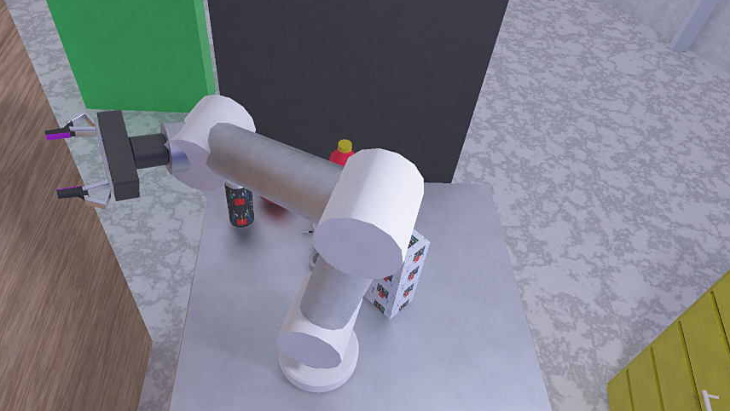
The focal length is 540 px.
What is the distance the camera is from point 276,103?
4.715ft

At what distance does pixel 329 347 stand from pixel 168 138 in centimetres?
40.4

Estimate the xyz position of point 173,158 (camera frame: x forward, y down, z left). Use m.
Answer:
(0.823, -0.073, 0.295)

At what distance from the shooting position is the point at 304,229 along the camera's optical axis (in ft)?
3.86

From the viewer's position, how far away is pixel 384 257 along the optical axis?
24.29 inches

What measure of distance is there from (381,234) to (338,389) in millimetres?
471

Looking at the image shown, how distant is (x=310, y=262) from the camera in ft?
3.60

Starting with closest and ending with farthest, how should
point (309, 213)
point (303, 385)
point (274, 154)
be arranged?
point (309, 213)
point (274, 154)
point (303, 385)

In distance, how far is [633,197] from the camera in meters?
2.58

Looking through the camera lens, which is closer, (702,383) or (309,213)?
(309,213)

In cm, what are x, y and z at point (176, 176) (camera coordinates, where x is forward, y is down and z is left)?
(87.8, -4.7, 30.9)

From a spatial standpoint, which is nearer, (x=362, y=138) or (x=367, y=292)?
(x=367, y=292)

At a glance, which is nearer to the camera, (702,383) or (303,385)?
(303,385)

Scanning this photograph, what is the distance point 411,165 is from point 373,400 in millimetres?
485

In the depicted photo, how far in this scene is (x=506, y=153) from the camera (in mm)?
2699

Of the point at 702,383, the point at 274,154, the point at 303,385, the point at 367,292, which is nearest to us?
the point at 274,154

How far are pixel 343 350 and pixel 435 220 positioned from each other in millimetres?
475

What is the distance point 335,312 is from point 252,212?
17.50 inches

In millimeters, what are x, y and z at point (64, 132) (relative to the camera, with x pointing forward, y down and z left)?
(801, -109, 451)

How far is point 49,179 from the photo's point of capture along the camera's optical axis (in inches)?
43.12

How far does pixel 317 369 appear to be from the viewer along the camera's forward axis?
0.93m

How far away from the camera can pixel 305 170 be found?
69.0 cm

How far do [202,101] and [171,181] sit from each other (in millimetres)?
1592
